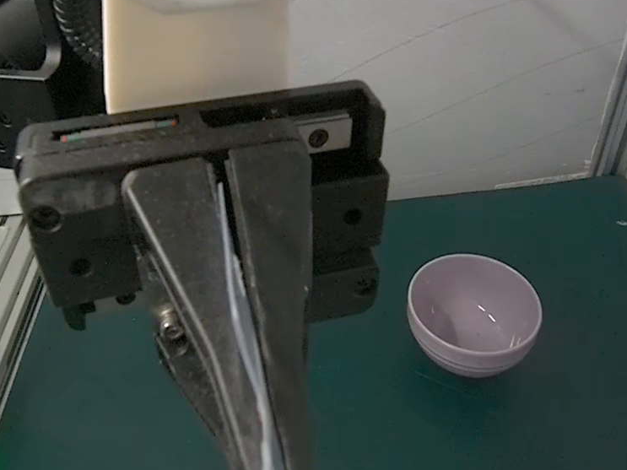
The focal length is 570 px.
- Do you know how wide the purple bowl at column 473, row 316 is (cm)? Answer in JSON.
- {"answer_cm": 12}
